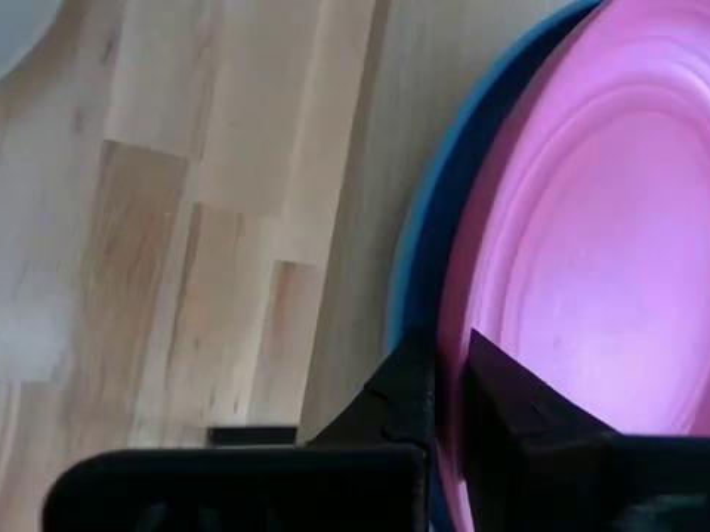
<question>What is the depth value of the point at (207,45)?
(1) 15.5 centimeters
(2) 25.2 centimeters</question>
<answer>2</answer>
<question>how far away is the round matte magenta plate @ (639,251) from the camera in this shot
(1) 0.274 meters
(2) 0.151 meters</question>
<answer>2</answer>
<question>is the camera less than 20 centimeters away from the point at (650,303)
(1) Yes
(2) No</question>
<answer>1</answer>
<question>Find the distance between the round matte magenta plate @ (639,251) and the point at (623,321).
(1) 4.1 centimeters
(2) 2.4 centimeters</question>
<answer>2</answer>
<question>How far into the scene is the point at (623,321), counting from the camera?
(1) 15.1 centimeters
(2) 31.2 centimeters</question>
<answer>1</answer>
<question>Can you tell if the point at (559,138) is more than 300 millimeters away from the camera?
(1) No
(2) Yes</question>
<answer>1</answer>
